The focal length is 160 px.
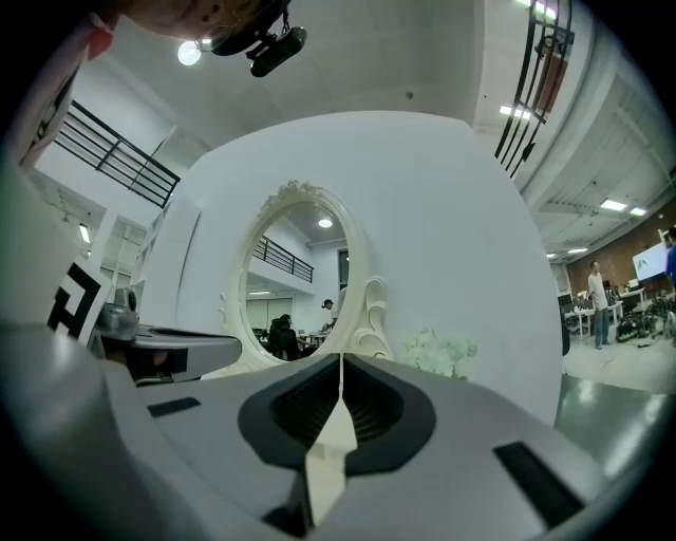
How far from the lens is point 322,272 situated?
1.674 ft

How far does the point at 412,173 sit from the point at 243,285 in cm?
79.1

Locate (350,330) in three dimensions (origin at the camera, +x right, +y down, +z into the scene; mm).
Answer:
(23, 140, 377)

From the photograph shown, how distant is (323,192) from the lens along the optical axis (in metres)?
0.528

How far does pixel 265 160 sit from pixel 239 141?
1060mm

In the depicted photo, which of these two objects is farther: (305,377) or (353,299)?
(353,299)

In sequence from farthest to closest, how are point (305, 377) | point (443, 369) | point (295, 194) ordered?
point (295, 194)
point (443, 369)
point (305, 377)

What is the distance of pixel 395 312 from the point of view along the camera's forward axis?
0.397m

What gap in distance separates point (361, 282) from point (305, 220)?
35.5 cm

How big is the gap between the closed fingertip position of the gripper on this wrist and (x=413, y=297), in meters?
0.351

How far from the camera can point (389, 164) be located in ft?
1.820

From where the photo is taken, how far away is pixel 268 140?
3.265ft

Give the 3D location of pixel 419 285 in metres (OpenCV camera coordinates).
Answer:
(0.211, 0.035, 0.401)

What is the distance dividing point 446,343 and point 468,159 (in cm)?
73.8

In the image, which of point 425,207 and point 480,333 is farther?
point 425,207

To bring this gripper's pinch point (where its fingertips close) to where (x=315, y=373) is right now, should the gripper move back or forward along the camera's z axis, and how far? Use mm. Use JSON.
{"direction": "back", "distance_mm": 28}

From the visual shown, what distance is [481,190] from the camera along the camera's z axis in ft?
1.405

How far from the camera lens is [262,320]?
52.9cm

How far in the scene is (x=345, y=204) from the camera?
1.795 feet

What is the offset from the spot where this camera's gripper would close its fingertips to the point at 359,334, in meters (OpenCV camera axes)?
(0.053, 0.096, 0.264)

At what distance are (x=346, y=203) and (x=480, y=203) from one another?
472mm

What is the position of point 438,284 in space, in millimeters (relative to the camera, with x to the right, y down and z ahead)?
(262, 32, 388)

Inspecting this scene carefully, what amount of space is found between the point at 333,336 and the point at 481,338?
38.7cm

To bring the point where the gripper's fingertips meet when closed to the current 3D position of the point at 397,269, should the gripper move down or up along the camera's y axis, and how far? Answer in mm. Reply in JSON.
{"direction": "up", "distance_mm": 61}

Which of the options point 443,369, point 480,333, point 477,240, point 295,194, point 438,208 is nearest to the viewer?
point 443,369

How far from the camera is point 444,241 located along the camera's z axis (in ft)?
1.370

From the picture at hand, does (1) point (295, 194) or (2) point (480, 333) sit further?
(1) point (295, 194)
